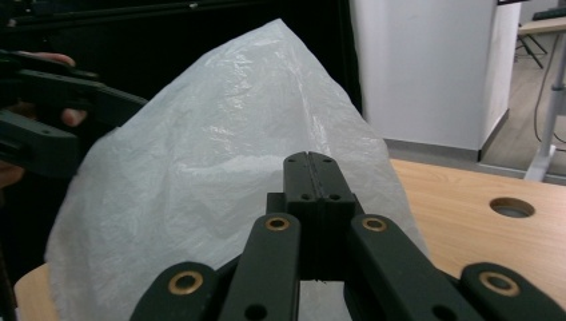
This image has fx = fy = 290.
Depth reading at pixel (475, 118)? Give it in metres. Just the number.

1.61

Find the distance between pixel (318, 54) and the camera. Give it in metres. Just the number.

1.49

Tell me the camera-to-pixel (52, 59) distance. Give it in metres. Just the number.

0.21

